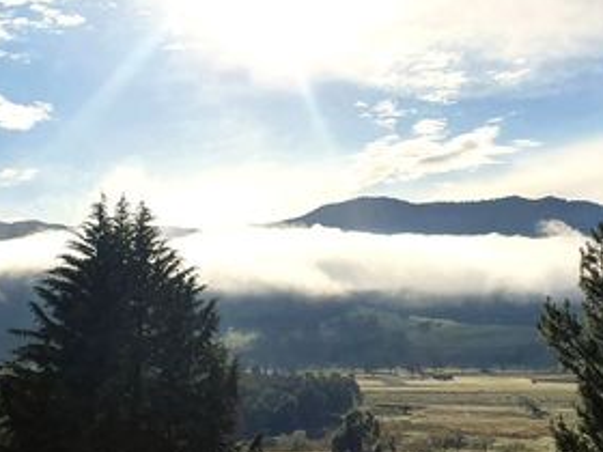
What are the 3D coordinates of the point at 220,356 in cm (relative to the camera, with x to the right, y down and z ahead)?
(-341, 553, 4141)

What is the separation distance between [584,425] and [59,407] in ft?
59.8

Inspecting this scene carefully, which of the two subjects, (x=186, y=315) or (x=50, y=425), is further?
(x=186, y=315)

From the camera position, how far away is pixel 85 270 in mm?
39801

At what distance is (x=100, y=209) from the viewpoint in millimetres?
40545

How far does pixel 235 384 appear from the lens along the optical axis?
136ft

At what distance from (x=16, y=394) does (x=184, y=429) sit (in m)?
6.41

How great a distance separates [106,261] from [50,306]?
3592 millimetres

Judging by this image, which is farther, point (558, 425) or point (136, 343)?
point (136, 343)

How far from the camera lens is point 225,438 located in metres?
40.2

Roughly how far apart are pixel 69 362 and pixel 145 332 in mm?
3395

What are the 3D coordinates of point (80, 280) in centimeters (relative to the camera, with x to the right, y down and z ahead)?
(-886, 221, 3953)

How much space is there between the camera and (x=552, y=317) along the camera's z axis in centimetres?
3155

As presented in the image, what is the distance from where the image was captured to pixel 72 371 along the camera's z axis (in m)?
37.5

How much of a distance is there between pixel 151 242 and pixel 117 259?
2.15 metres

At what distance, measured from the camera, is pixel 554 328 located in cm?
3114

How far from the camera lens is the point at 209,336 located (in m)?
42.2

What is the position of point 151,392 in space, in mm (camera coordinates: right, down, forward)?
(-5765, 6444, 37840)

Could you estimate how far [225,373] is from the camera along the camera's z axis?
41218mm

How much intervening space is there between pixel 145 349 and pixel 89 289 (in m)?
3.42
